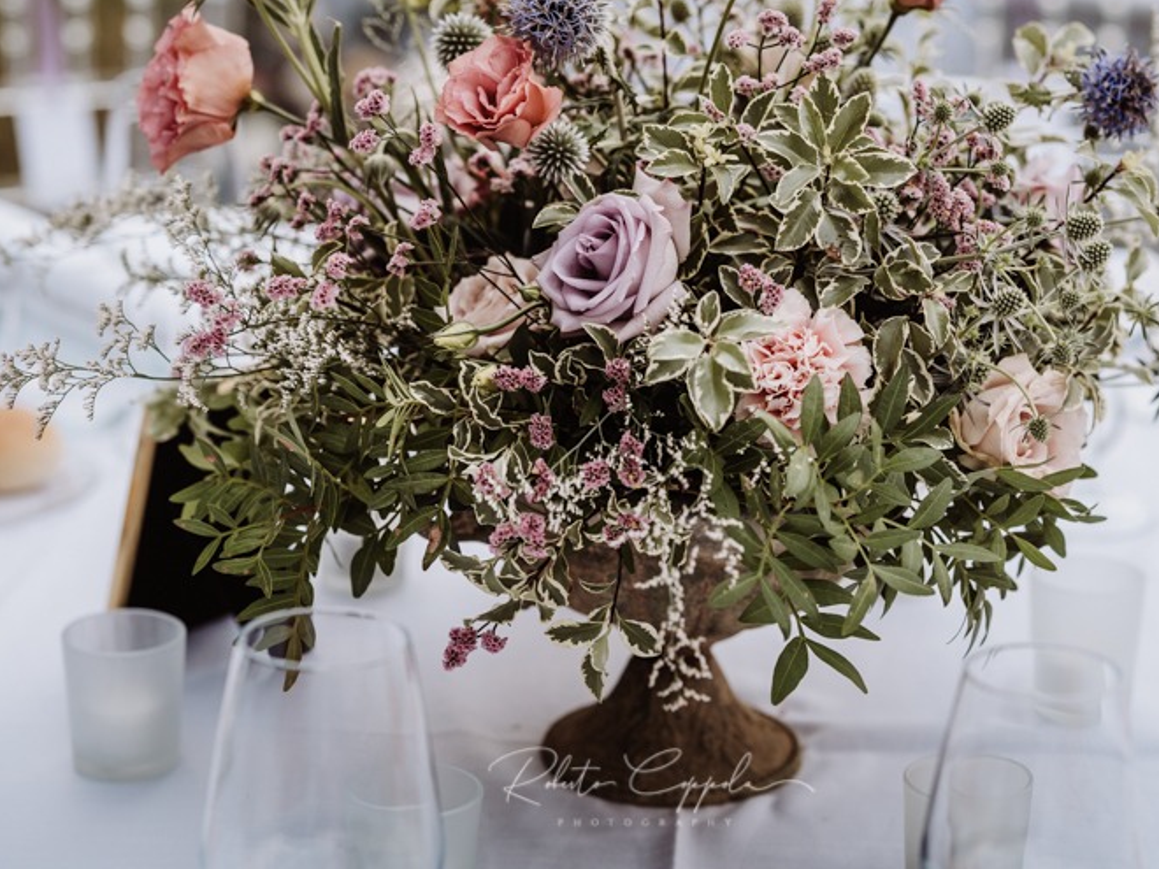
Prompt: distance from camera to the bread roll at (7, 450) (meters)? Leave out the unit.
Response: 1.679

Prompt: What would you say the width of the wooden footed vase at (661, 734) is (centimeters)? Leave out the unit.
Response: 15.1

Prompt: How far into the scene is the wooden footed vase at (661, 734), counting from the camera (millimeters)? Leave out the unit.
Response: 1401

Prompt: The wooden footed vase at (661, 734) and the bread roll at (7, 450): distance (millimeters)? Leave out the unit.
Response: 531

